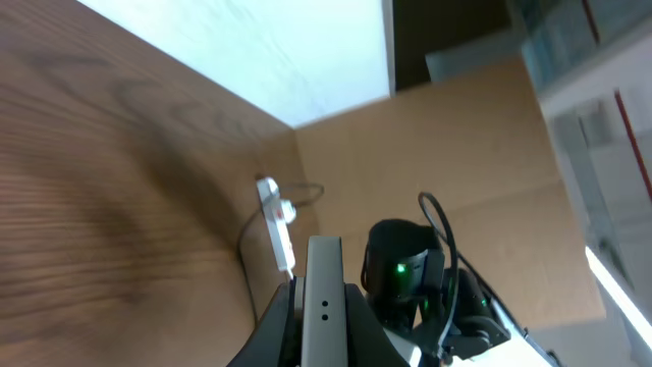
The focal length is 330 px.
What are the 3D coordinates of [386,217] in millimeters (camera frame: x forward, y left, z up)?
(1097, -191, -111)

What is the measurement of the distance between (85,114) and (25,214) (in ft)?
0.426

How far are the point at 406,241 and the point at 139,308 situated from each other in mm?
292

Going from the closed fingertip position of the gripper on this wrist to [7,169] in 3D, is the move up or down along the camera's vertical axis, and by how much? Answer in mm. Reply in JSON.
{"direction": "up", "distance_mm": 45}

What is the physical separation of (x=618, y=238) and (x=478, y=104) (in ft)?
9.007

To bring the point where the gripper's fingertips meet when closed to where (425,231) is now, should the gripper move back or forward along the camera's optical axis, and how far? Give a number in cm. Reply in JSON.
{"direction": "forward", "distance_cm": 22.8}

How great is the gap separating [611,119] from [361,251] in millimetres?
2899

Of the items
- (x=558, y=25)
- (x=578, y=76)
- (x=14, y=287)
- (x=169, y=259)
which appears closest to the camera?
(x=14, y=287)

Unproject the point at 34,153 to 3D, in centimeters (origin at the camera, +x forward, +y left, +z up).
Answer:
(29.0, 26.1, 2.7)

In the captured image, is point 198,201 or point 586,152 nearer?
point 198,201

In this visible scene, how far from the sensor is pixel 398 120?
1092mm

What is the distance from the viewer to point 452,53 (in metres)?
1.043

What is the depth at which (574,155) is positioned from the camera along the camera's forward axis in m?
3.007

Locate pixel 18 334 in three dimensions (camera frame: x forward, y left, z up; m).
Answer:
(0.245, 0.231, -0.112)

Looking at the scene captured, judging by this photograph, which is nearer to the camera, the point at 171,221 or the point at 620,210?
the point at 171,221

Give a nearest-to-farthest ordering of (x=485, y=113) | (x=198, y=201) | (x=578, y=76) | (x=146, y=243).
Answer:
(x=146, y=243) < (x=198, y=201) < (x=485, y=113) < (x=578, y=76)

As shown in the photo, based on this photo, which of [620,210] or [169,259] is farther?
[620,210]

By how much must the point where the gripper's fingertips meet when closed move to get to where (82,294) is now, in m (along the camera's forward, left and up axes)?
(0.202, 0.223, -0.066)

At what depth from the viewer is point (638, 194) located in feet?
8.931

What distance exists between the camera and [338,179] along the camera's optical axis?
3.740ft

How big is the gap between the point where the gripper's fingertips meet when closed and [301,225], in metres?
0.895

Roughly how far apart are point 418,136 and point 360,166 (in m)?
0.213

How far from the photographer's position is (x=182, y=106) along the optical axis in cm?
54.4

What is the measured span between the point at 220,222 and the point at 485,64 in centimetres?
92.5

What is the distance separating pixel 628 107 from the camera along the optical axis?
263.2 cm

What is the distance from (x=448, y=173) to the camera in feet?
3.446

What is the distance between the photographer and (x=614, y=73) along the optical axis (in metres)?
1.798
